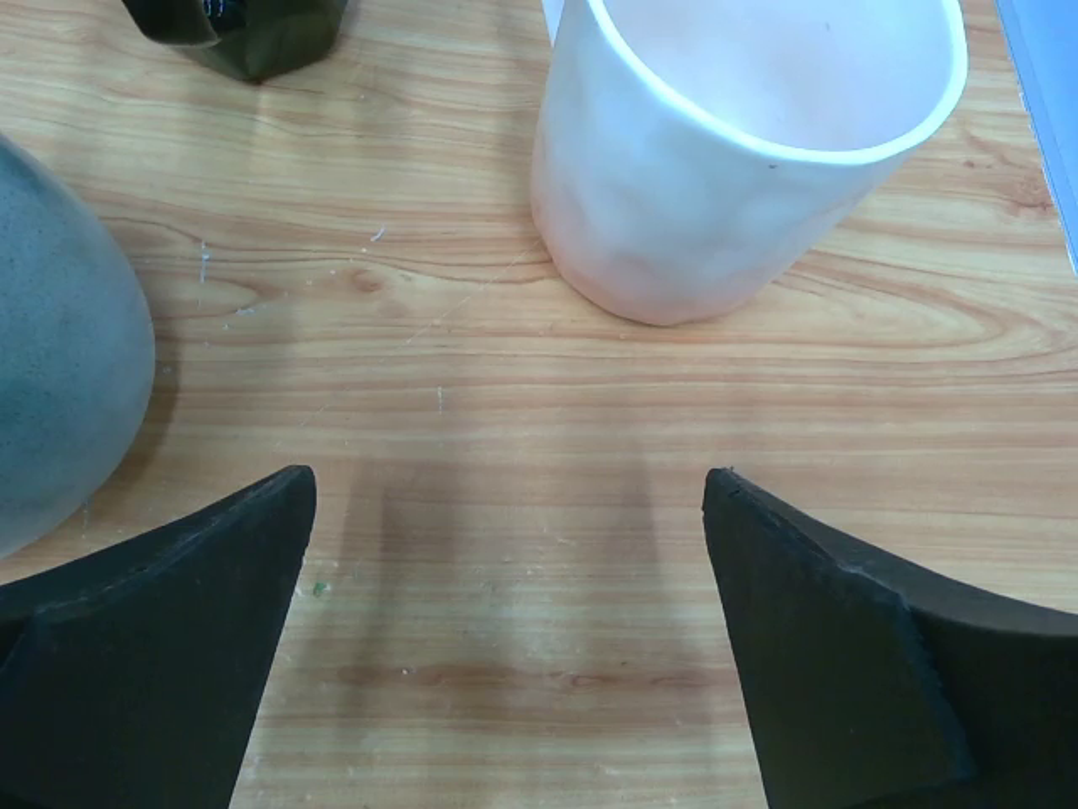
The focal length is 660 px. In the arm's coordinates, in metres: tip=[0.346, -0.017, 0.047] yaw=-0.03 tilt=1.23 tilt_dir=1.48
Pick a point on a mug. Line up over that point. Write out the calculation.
Mug: at (713, 133)
Going straight down, the gripper lands at: (488, 514)
Error right in the image: about 0.032 m
Error up in the image: about 0.058 m
Image right, in the arm's axes = (cos(yaw), sin(yaw)) = (cos(-0.03), sin(-0.03)) = (1.000, -0.030)
Image up, in the arm's axes = (-sin(yaw), cos(yaw)) = (0.030, 1.000)
Move = error right * image right + error up * image up = 0.032 * (1.000, -0.030) + 0.058 * (0.030, 1.000) = (0.034, 0.057) m
Target = tip + move = (0.346, -0.017) + (0.034, 0.057) = (0.380, 0.040) m
Distance to move = sqrt(0.034^2 + 0.057^2) = 0.066 m
Lined up already (within 0.02 m)? 0.066 >= 0.02, so no
